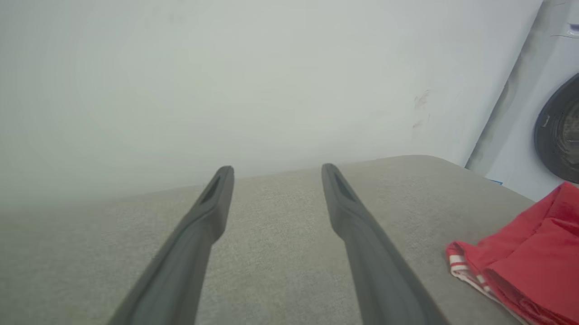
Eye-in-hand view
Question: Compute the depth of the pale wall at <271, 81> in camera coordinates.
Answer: about 50.8 centimeters

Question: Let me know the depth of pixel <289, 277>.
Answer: about 21.7 centimeters

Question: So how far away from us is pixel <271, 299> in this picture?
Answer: about 19.6 centimeters

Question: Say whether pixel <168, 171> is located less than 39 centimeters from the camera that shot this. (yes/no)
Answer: no

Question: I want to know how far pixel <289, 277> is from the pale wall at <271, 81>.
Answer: about 41.0 centimeters

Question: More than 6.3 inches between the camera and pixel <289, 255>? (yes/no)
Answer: yes

